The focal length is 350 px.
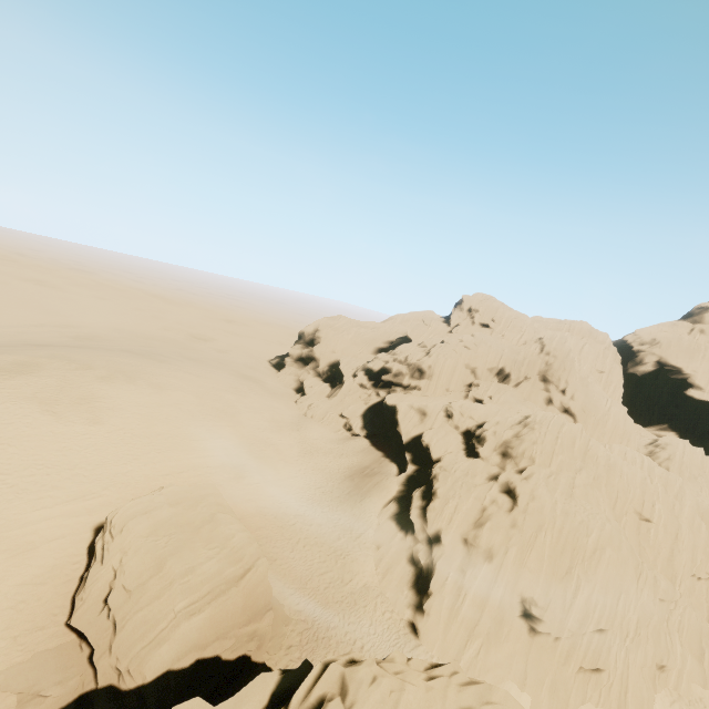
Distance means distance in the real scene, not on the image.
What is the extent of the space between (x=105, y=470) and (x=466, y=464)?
29823 millimetres

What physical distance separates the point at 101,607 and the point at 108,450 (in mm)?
13151

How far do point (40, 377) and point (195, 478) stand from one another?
17.6 m

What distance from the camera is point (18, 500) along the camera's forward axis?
66.8 feet

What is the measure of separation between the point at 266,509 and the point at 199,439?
9400 mm

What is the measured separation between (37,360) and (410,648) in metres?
42.3

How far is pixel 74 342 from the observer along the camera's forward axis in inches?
2432

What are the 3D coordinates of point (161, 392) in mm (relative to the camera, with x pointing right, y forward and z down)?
(-20722, 38000, 4097)

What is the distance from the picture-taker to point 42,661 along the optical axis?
50.0 feet

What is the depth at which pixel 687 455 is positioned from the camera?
1812 inches

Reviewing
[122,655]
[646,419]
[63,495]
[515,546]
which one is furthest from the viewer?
[646,419]

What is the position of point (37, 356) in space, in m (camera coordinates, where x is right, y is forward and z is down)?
(-33.74, 37.69, 0.18)

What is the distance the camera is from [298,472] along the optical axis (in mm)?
37562

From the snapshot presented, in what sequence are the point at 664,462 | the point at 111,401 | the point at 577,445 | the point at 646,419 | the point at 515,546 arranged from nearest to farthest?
the point at 515,546, the point at 111,401, the point at 577,445, the point at 664,462, the point at 646,419

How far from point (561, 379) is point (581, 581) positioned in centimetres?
3268

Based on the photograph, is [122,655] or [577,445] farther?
[577,445]

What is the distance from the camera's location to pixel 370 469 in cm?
4047

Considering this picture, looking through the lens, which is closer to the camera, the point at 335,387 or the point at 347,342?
the point at 335,387

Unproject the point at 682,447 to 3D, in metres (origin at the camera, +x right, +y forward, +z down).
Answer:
(43.52, 46.97, 12.26)

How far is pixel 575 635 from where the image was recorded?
2252 cm

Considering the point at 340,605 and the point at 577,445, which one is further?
the point at 577,445

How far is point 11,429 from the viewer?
80.3 ft

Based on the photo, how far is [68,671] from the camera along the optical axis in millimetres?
15203
